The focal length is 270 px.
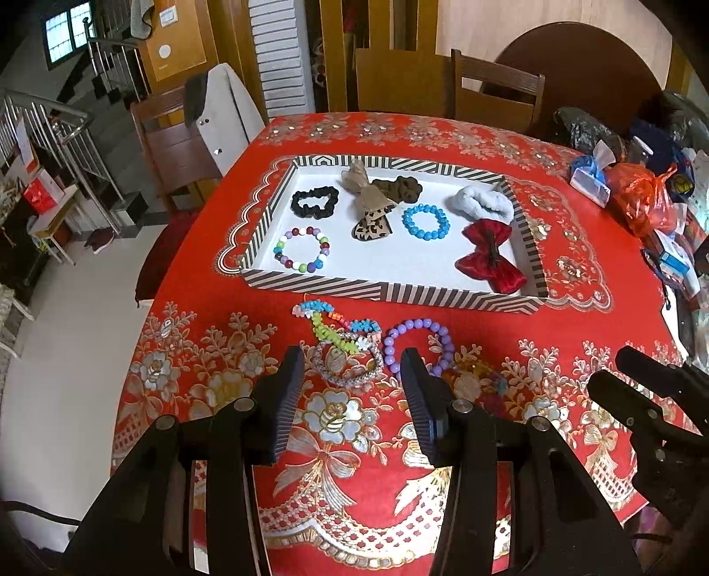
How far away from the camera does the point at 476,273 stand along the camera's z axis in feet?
0.94

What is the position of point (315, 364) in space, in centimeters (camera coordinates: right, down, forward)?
(-3.4, 6.9, 24.6)

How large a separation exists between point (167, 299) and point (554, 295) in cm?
49.3

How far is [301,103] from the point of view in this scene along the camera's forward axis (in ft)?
3.12

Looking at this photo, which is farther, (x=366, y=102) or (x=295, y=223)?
(x=366, y=102)

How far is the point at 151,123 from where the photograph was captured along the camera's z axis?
2.097 ft

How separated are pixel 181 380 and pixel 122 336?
1353 millimetres

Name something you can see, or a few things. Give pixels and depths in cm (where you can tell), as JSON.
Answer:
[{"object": "blue bead bracelet", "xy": [426, 222]}, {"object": "striped tray", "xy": [390, 293], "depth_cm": 26.1}, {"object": "pale woven bracelet", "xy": [348, 363]}, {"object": "purple bead bracelet", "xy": [419, 344]}, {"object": "tangled multicoloured strand", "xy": [335, 326]}, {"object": "mixed-colour bead bracelet", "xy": [302, 249]}]

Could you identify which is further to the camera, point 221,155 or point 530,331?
point 221,155

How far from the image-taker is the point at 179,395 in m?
0.23

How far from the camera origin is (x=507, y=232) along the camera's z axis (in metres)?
0.31

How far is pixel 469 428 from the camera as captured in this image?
0.07 m

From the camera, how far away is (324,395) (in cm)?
23.0

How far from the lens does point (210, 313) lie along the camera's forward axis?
280 millimetres

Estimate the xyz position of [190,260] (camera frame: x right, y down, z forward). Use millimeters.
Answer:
(-220, -40, 326)

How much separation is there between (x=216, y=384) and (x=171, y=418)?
0.19 meters

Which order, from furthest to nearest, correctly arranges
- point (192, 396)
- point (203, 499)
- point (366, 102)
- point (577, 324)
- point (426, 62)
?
point (366, 102), point (426, 62), point (577, 324), point (192, 396), point (203, 499)

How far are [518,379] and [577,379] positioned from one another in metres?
0.09
